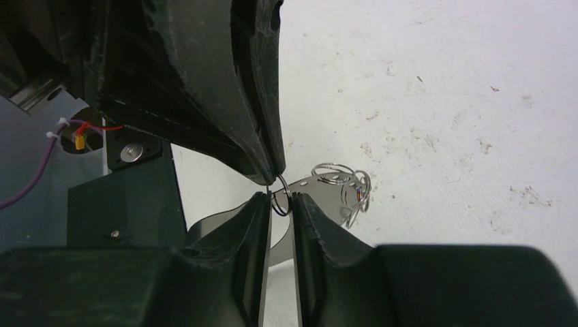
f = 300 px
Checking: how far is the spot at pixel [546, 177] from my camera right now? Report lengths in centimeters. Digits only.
31.1
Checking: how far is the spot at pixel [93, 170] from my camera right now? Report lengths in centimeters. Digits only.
38.0
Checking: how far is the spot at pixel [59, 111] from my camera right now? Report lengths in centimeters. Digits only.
44.5
